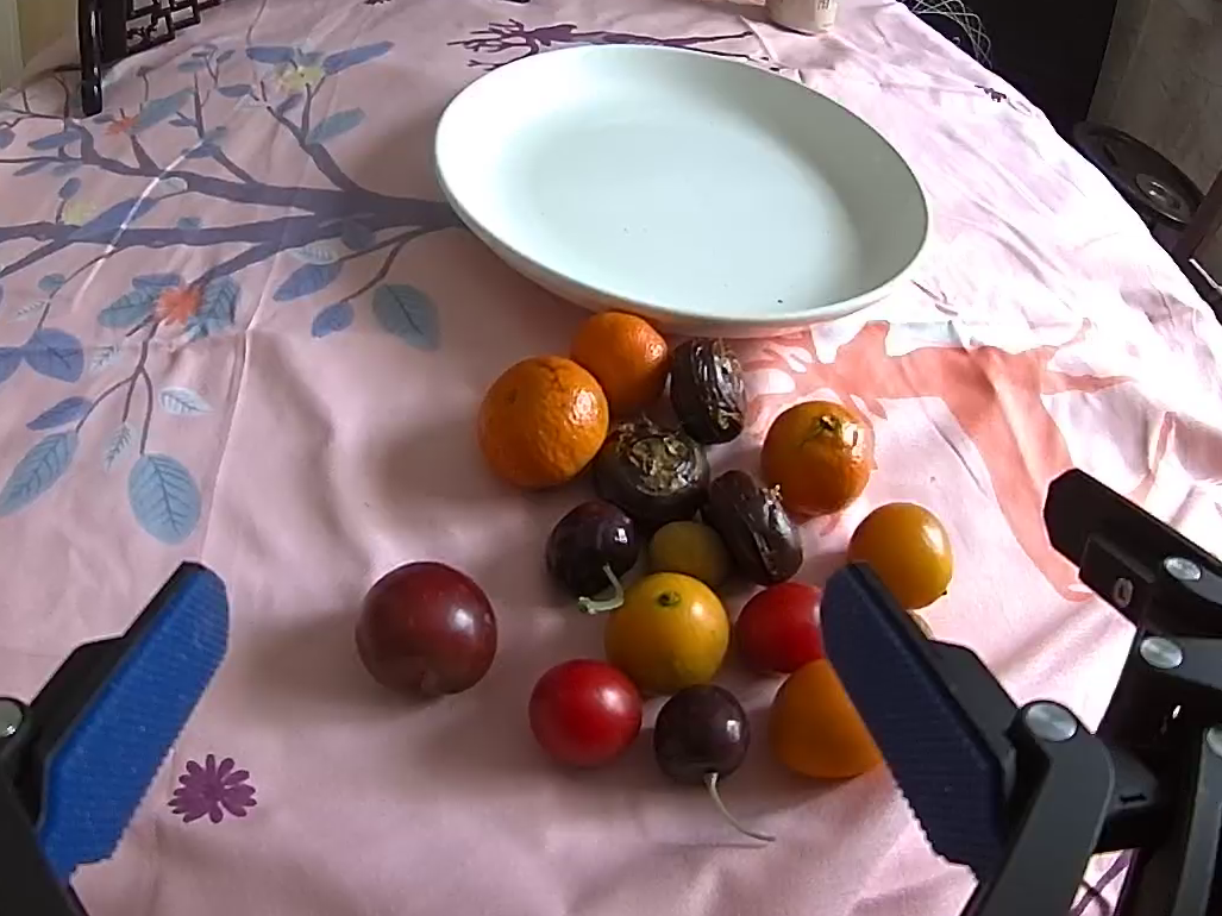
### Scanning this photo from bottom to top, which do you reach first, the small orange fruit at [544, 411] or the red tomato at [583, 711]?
The red tomato

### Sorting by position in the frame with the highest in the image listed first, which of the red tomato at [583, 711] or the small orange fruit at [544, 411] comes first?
The small orange fruit

